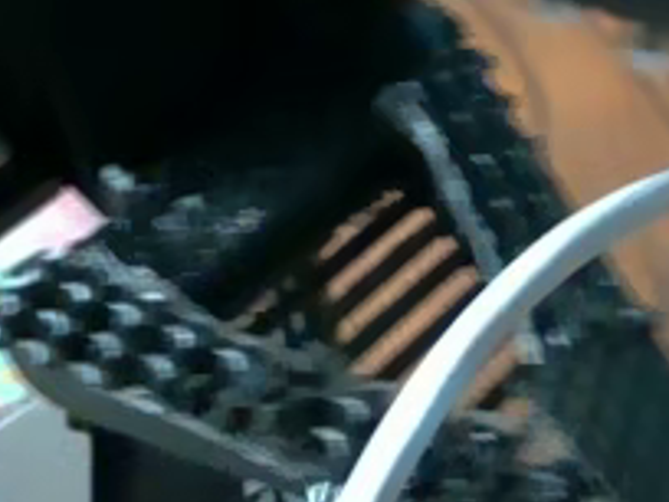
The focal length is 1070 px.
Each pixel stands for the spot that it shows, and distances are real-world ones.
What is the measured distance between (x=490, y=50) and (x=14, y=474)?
0.36 m

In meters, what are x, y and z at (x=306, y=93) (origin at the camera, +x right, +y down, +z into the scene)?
(-0.004, -0.020, 0.132)

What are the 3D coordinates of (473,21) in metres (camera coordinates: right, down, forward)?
(0.078, -0.130, 0.606)

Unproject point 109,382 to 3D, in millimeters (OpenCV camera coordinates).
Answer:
(-25, 14, 115)

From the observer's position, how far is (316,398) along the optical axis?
11.2cm

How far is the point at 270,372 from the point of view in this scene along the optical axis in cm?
11.5

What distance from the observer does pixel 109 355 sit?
116 mm

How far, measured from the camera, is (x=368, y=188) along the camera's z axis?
5.06 inches

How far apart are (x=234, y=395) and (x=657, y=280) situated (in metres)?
0.38

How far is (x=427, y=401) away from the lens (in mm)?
89

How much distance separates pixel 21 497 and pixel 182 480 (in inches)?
2.25

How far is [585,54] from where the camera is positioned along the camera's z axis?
54.5 cm

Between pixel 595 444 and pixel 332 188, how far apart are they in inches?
1.64

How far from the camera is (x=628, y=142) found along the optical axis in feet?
1.65

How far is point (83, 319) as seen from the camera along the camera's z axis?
0.386 ft

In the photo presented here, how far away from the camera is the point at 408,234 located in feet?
0.42
